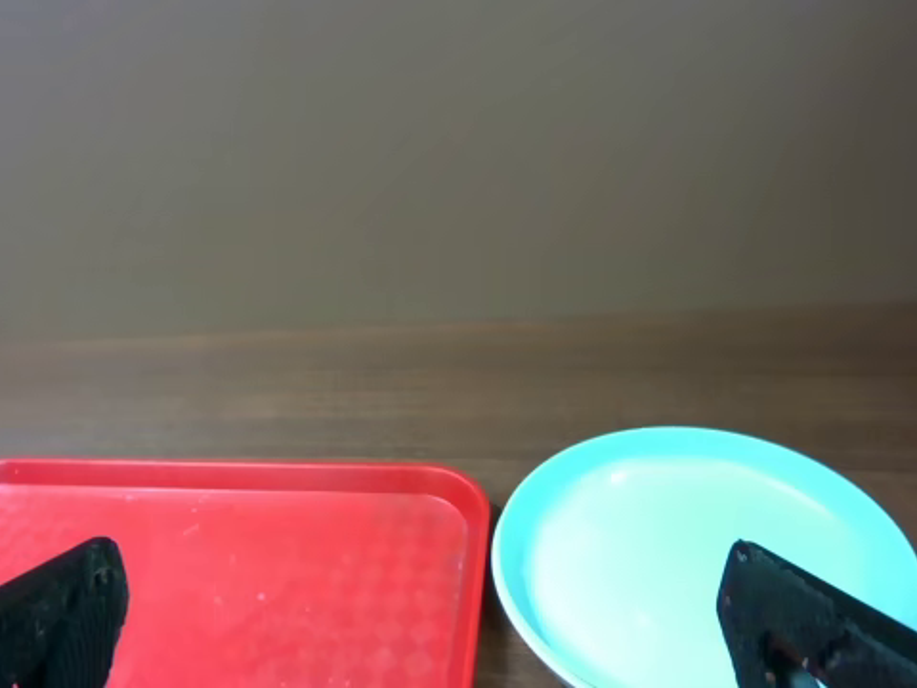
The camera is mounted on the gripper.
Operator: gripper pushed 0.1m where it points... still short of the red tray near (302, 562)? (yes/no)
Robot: yes
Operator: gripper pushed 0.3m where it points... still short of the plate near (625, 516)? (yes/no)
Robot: no
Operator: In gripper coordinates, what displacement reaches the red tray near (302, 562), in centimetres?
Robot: You'd move 7cm left, 19cm down and 20cm forward.
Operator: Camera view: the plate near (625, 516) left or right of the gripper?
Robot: That's right.
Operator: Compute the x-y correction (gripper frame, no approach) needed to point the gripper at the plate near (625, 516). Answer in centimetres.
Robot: Move the gripper 11cm right and 16cm down.
